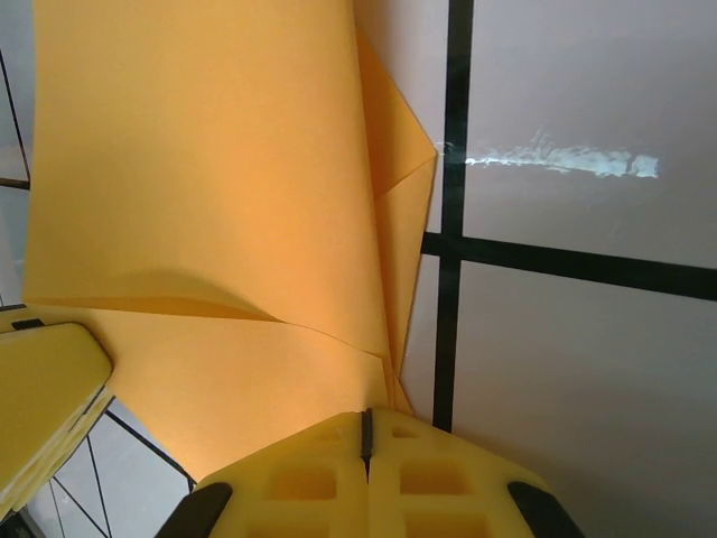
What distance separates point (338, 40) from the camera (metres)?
Around 0.072 metres.
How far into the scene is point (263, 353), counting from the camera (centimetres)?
10.4 centimetres.
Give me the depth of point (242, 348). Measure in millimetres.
It's 108 millimetres away.
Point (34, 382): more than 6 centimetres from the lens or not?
yes
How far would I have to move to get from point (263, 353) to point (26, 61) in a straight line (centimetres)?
Approximately 15.0 centimetres.
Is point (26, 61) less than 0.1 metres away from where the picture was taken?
no
